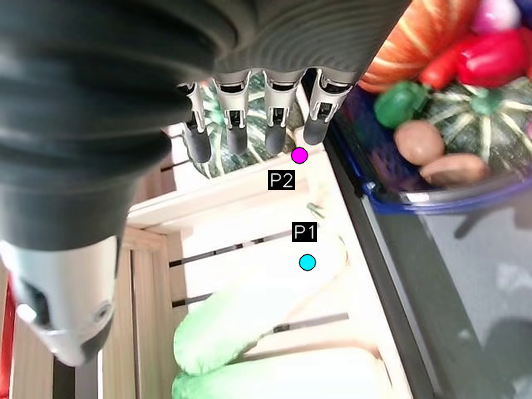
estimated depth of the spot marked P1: 488 millimeters
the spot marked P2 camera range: 390 millimeters
